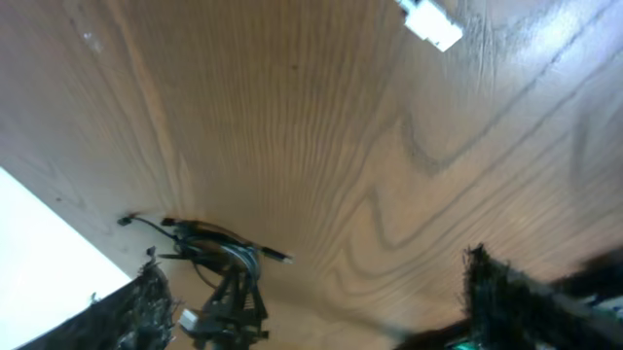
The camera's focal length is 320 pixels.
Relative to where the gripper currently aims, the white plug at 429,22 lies 0.058 m to the right and 0.075 m up.
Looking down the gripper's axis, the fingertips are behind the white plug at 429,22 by 0.098 m.
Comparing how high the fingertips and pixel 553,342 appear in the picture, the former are higher.
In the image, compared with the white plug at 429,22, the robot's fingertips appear lower.
